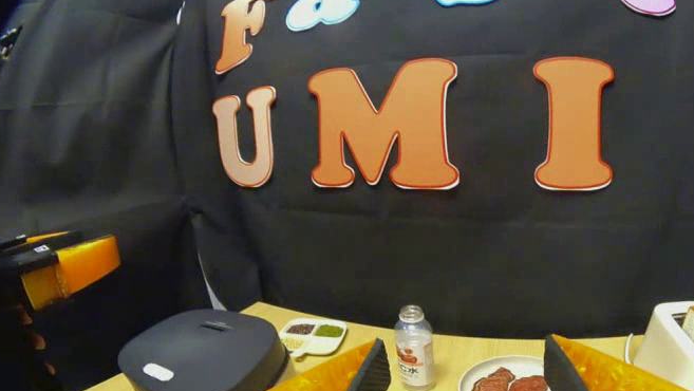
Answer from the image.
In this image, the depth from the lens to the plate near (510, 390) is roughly 43 cm.
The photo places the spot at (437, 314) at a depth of 73 cm.
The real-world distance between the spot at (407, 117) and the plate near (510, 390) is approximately 63 cm.
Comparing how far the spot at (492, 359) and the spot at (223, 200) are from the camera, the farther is the spot at (223, 200).
